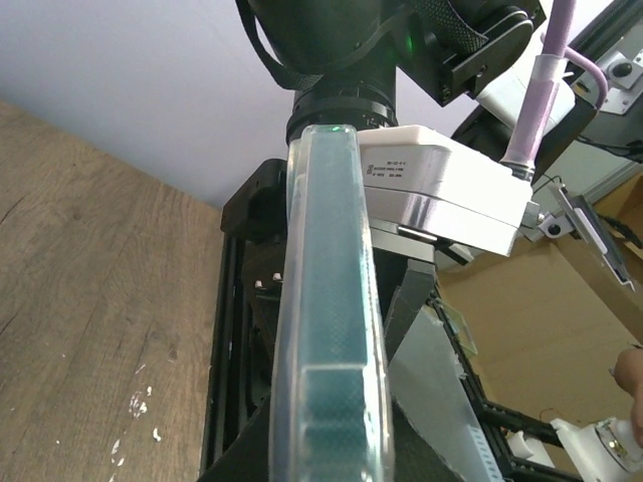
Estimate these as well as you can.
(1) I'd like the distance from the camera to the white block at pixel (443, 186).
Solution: The white block at pixel (443, 186) sits about 11.6 centimetres away.
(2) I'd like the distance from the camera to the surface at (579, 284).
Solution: The surface at (579, 284) sits about 310.4 centimetres away.
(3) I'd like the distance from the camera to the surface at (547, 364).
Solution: The surface at (547, 364) sits about 286.3 centimetres away.
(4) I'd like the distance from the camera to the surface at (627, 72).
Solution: The surface at (627, 72) sits about 64.1 centimetres away.
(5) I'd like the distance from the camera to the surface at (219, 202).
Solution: The surface at (219, 202) sits about 74.3 centimetres away.
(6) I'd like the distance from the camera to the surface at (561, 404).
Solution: The surface at (561, 404) sits about 265.8 centimetres away.
